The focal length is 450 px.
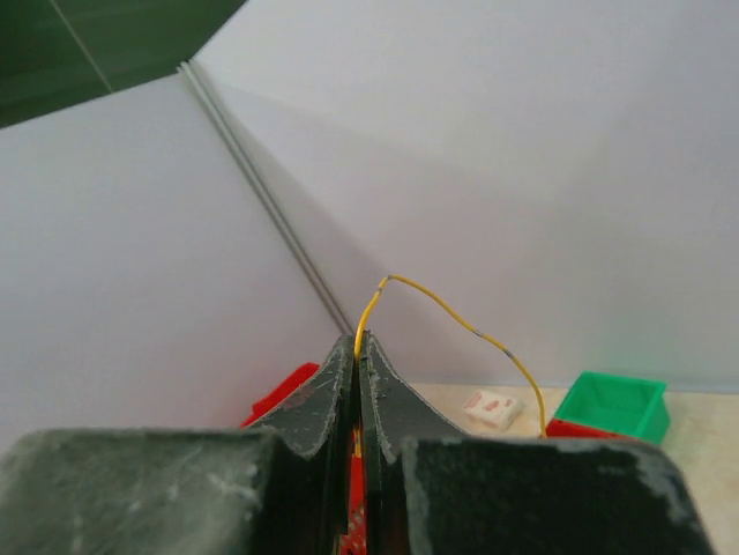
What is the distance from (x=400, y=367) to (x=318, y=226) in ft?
1.45

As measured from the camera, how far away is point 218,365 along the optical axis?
98.8cm

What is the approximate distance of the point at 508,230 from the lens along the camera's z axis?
0.82 m

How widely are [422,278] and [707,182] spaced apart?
1.765ft

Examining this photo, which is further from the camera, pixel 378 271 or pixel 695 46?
pixel 378 271

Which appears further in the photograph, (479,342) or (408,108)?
(479,342)

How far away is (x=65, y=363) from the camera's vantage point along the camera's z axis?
79.0 centimetres

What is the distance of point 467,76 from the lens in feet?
2.33

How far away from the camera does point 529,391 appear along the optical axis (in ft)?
3.18

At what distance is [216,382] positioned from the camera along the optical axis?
3.218 feet

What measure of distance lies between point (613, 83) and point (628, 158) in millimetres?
108

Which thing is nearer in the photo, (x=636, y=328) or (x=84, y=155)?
(x=636, y=328)

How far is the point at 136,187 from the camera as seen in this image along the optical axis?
91.4 centimetres

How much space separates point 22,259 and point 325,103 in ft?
1.99

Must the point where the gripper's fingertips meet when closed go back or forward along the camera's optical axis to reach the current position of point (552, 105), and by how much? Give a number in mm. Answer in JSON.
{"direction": "forward", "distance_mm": 513}

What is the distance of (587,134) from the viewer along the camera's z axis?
0.66 meters

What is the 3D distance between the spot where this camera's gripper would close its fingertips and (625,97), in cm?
63.5

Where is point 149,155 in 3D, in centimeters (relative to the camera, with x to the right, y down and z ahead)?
(-46.0, -26.3, 94.1)

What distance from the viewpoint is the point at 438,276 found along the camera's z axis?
97.2cm

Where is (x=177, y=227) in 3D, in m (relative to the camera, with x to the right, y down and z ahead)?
(-0.410, -0.115, 0.962)

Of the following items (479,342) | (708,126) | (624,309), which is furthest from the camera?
(479,342)

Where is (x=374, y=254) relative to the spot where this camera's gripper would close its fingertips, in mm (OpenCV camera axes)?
(16, -81, 898)

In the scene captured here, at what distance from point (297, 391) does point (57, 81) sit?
9.674 ft

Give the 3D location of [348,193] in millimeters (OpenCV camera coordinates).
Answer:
(-46, -190, 986)

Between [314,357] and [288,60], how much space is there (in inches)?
27.35

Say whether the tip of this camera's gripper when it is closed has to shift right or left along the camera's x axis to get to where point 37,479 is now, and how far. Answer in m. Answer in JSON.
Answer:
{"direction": "left", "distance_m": 0.020}

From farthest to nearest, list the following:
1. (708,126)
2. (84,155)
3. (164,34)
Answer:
1. (164,34)
2. (84,155)
3. (708,126)
